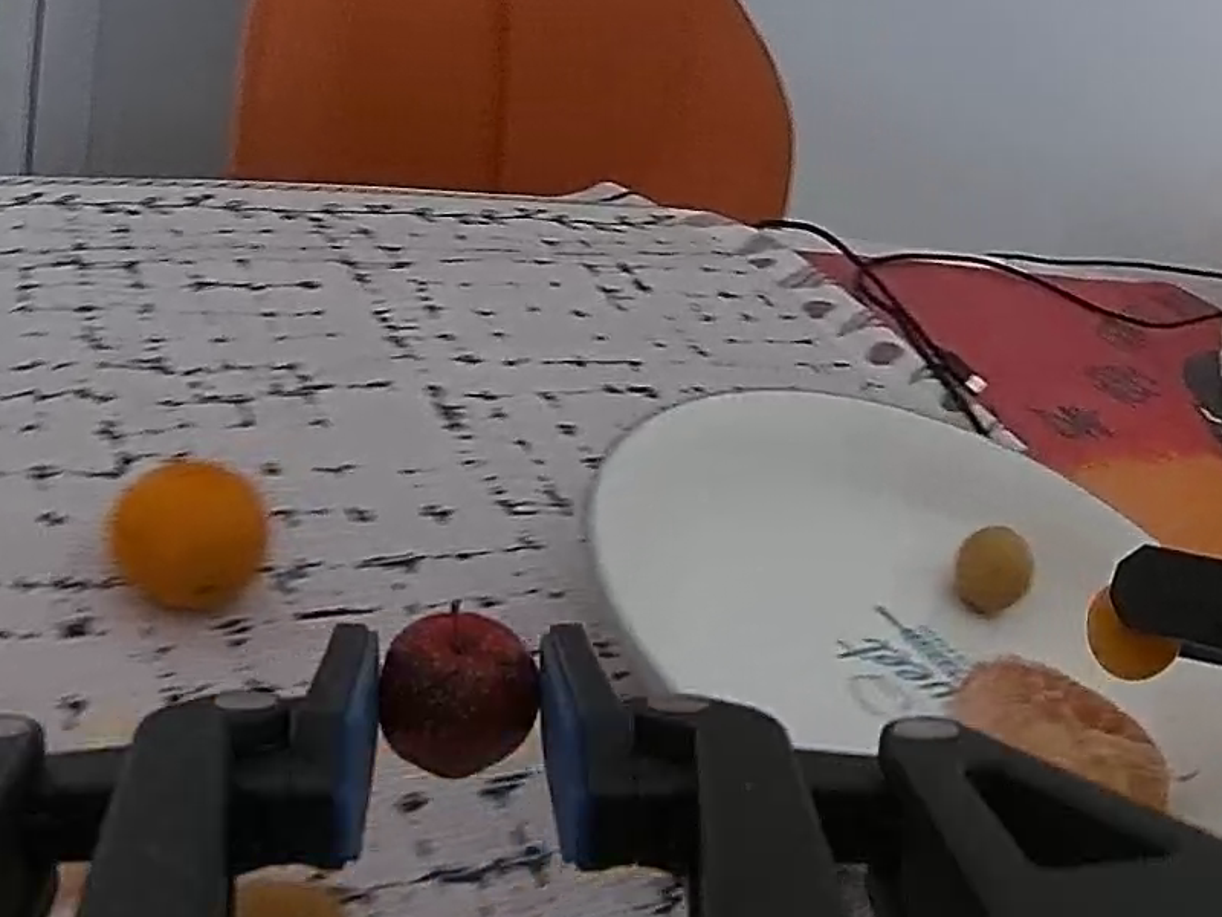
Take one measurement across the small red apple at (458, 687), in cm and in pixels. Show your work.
True size: about 2.1 cm
Endpoints: (458, 609), (458, 778)
Size in pixels = 778 - 609 = 169 px
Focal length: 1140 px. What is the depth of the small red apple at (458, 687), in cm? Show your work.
Depth = focal length * true size / size in pixels = 1140 * 2.1 / 169 = 14.2 cm
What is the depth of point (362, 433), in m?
0.350
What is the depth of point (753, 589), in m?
0.305
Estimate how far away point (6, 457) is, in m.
0.298
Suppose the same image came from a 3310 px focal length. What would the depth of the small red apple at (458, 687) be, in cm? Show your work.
Depth = focal length * true size / size in pixels = 3310 * 2.1 / 169 = 41.1 cm
